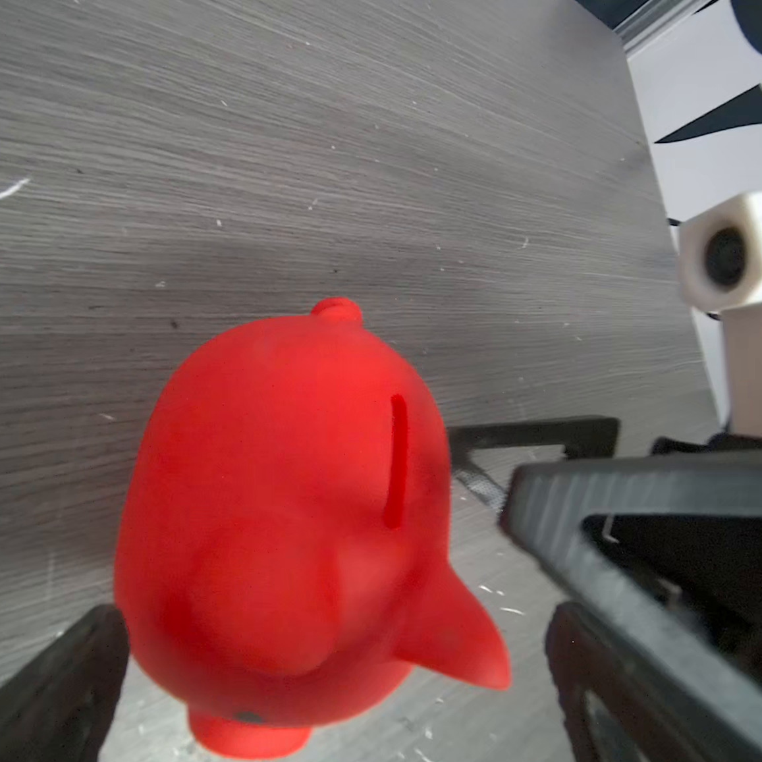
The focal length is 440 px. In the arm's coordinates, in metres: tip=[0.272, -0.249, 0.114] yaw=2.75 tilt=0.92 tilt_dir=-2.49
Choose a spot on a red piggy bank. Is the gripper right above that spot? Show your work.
Red piggy bank: pixel (288, 585)
Spot straight below the gripper: (324, 633)
Error right in the image ≈ -0.011 m
Error up in the image ≈ 0.010 m
Image right, in the arm's axes = (cos(yaw), sin(yaw)) = (cos(2.75), sin(2.75)) = (-0.924, 0.382)
Image up, in the arm's axes = (-sin(yaw), cos(yaw)) = (-0.382, -0.924)
Move = error right * image right + error up * image up = -0.011 * (-0.924, 0.382) + 0.010 * (-0.382, -0.924) = (0.006, -0.013) m
Goal = tip + move = (0.272, -0.249) + (0.006, -0.013) = (0.278, -0.262) m
Length of the move = sqrt(0.006^2 + (-0.013)^2) = 0.014 m
Lined up (within 0.02 m)? 0.014 < 0.02, so yes
